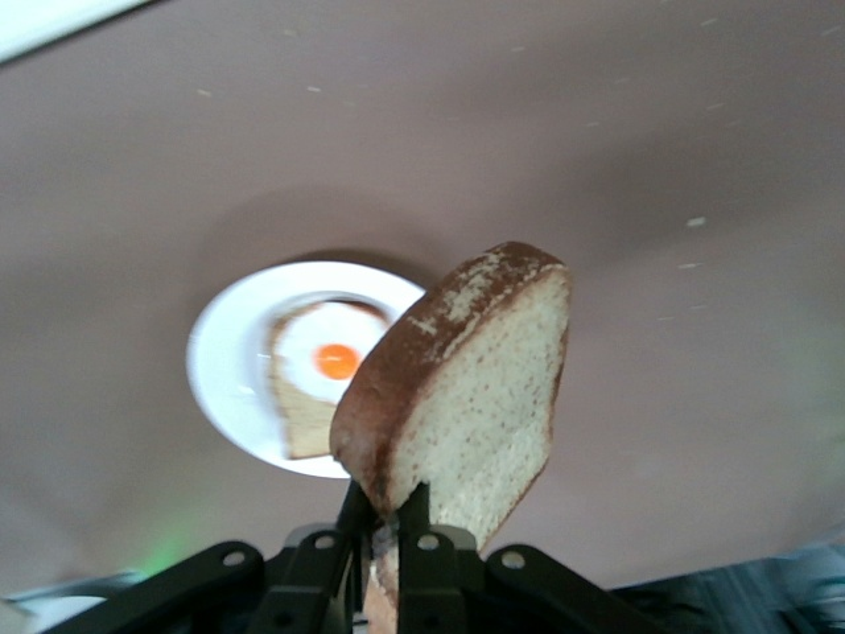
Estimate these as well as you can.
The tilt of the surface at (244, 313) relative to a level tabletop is 16°.
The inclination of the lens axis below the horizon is 56°.
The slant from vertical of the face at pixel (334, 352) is 81°.
